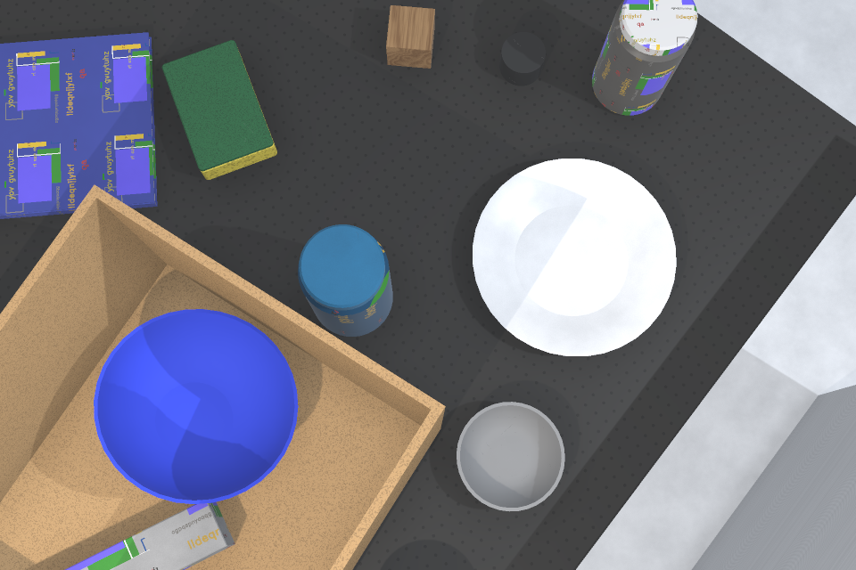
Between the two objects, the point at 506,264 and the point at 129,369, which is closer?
the point at 129,369

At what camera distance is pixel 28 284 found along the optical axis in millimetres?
759

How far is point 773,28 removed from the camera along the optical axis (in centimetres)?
189.0

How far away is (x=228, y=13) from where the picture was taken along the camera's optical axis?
40.90 inches

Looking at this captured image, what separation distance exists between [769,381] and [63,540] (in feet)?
3.972

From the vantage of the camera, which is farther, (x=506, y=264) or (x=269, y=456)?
(x=506, y=264)

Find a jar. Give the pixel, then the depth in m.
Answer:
(642, 52), 0.889 m

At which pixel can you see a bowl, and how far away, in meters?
(195, 406), 0.946 meters

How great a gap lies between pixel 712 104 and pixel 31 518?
73.0cm

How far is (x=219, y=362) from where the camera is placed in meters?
0.956

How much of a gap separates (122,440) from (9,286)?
20.0 centimetres

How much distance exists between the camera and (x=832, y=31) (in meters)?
1.889

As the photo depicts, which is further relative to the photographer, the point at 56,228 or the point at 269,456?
the point at 56,228

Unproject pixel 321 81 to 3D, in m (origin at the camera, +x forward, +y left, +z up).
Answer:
(1.025, 0.102, 0.195)

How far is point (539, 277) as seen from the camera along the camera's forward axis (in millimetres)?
983

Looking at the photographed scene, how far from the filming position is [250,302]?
0.819m

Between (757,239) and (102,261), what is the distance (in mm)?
584

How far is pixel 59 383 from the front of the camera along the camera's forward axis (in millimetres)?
909

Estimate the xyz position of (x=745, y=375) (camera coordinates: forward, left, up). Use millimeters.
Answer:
(1764, -524, -149)
